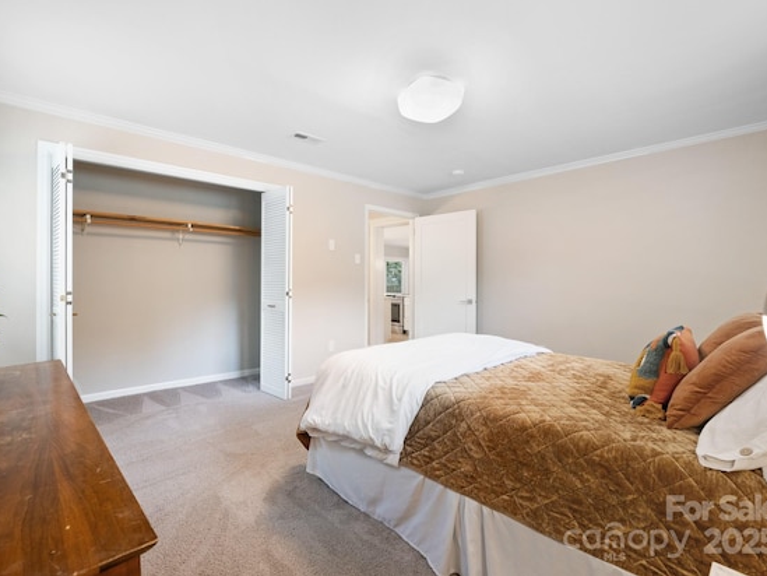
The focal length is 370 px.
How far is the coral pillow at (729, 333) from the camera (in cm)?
152.2
